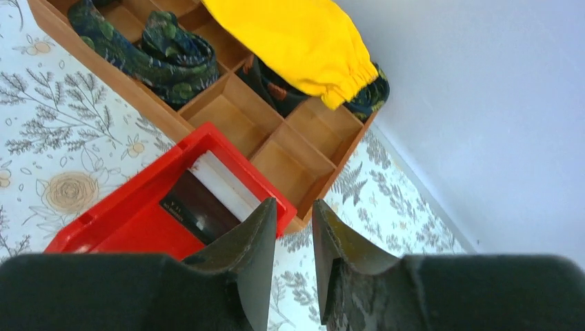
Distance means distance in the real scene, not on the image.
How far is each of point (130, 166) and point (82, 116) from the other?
6.9 cm

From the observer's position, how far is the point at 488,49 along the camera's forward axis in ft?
1.068

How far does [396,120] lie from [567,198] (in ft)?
0.761

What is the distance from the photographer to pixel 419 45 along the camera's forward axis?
14.61 inches

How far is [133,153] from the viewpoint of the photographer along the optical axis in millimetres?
310

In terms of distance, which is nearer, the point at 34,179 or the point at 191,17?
the point at 34,179

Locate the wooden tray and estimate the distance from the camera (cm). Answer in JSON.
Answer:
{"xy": [289, 152], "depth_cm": 38.5}

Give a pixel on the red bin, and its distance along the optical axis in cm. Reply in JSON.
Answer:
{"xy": [103, 221], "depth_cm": 23.0}

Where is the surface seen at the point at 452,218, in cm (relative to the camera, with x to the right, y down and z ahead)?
(26.2, 8.2, 49.3)

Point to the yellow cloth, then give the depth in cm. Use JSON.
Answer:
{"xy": [289, 41], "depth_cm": 33.4}

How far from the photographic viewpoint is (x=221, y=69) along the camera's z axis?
0.339 metres

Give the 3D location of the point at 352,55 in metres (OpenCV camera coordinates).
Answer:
(0.068, -0.135, 0.354)

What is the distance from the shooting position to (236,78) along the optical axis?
34.2cm

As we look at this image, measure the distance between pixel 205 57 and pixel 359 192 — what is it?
0.875ft

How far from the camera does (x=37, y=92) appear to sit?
0.288 meters

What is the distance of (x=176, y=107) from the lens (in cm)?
31.1

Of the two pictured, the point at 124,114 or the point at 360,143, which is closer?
the point at 124,114

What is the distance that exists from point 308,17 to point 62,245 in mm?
320

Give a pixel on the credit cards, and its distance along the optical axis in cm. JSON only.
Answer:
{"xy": [200, 200], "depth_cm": 28.5}

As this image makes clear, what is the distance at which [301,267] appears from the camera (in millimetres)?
351

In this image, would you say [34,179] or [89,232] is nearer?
[89,232]
